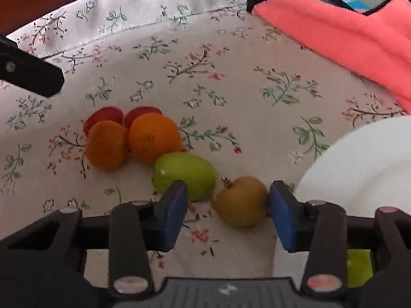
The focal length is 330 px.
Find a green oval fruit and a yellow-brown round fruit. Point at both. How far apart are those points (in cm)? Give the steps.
Green oval fruit: pixel (183, 170), depth ≈ 17.1 cm
Yellow-brown round fruit: pixel (241, 201), depth ≈ 15.6 cm
Offset in the image plane ≈ 3.3 cm
Depth offset = 17.1 - 15.6 = 1.5 cm
Total distance = √(offset in the image plane² + depth offset²) = √(3.3² + 1.5²) = 3.6 cm
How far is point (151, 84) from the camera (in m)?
0.261
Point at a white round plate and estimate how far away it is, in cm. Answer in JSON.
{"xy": [386, 167], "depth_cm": 18.1}
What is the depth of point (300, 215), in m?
0.096
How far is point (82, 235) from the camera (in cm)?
8.2
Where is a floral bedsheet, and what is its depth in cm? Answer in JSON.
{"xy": [188, 62], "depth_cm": 27.8}
